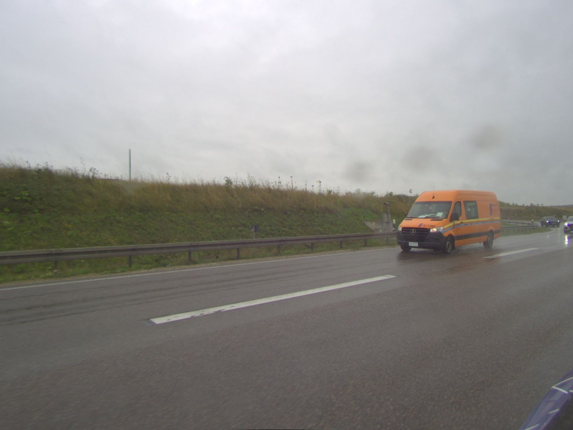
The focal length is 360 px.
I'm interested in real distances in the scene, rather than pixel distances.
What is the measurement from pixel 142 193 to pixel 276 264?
8.99 m

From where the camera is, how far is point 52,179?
47.1ft

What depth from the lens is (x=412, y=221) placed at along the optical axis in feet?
48.0

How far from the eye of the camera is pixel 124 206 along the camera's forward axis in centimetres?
1508

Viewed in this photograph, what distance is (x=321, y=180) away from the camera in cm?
2505

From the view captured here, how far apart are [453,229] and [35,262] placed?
48.1ft

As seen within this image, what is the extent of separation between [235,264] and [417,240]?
761 cm

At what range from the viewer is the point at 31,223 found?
12136 millimetres

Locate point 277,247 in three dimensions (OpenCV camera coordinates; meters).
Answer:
(-0.37, 1.27, 14.65)

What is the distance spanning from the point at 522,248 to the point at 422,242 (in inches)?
212

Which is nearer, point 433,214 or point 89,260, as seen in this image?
point 89,260

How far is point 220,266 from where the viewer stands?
33.5ft

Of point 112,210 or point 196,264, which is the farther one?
point 112,210

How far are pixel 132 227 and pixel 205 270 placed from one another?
6.34 metres

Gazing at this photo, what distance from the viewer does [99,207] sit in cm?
1441

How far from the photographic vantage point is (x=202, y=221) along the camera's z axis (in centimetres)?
1652

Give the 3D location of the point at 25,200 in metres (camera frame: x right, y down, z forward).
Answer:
(-9.60, -0.50, 12.83)

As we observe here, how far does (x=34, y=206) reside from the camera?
1287 centimetres

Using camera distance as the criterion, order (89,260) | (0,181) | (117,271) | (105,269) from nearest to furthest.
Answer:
(117,271), (105,269), (89,260), (0,181)

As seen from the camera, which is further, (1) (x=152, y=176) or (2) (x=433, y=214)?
(1) (x=152, y=176)

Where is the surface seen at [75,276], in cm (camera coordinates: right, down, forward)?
(-529, 149, 880)

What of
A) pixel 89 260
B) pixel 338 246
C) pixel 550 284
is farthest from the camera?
pixel 338 246

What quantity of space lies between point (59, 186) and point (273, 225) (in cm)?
974
